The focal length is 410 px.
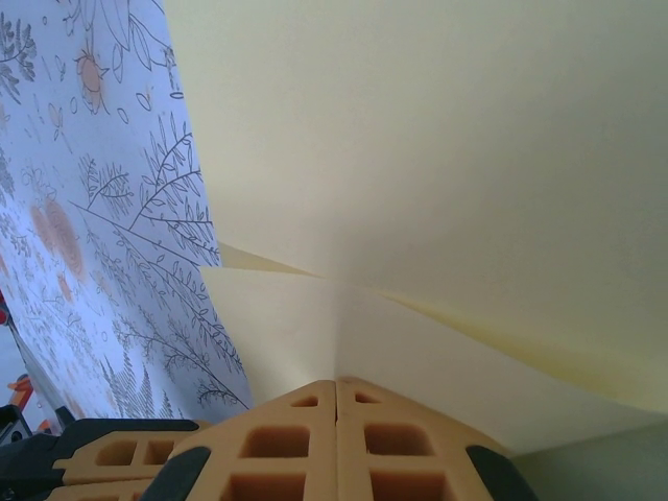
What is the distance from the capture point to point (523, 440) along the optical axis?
64 mm

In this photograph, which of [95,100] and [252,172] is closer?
[252,172]

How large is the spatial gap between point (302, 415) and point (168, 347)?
108 mm

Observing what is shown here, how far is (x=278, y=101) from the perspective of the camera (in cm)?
7.7

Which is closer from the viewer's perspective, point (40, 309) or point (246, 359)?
point (246, 359)

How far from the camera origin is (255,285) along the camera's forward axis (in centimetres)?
10.2

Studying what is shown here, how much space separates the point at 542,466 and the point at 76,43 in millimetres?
164

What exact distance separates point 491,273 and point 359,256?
25mm

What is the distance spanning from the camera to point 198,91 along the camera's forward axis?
3.66 inches

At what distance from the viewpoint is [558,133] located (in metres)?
0.048

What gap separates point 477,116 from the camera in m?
0.053

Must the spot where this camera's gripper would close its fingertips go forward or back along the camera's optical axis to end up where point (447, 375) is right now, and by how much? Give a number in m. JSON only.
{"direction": "back", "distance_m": 0.023}

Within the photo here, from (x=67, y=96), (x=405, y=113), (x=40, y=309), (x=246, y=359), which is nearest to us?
(x=405, y=113)

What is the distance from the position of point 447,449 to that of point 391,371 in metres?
0.019

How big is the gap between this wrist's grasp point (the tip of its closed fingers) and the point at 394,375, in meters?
0.020

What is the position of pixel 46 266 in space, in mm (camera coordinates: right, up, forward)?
(-194, -11, 274)

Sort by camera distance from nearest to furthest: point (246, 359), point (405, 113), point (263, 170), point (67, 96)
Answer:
point (405, 113) → point (263, 170) → point (246, 359) → point (67, 96)

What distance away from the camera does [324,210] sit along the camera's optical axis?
0.257 feet

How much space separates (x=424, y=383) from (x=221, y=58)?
0.247ft

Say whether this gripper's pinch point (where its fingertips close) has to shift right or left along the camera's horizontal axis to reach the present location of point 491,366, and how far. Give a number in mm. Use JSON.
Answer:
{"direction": "right", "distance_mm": 24}

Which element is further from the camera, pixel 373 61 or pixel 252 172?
pixel 252 172

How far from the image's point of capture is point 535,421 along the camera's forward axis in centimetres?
6.2

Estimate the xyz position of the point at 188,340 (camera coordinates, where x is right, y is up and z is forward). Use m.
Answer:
(-0.052, -0.032, 0.146)

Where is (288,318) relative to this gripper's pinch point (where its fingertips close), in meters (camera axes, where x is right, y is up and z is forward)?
(-0.012, 0.018, 0.004)

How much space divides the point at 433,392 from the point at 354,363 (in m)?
0.019

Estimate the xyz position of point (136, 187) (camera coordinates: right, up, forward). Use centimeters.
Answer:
(-6.5, 2.0, 13.3)

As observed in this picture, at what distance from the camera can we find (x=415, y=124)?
6.0 centimetres
